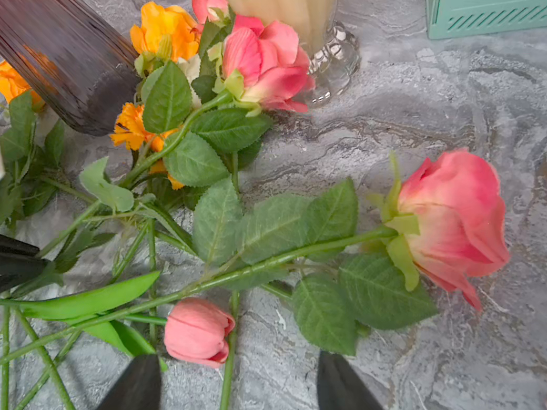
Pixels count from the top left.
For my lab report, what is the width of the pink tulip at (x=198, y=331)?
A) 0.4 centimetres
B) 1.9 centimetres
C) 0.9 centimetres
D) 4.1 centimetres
D)
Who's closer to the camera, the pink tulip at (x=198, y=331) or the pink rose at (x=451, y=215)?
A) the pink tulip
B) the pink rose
B)
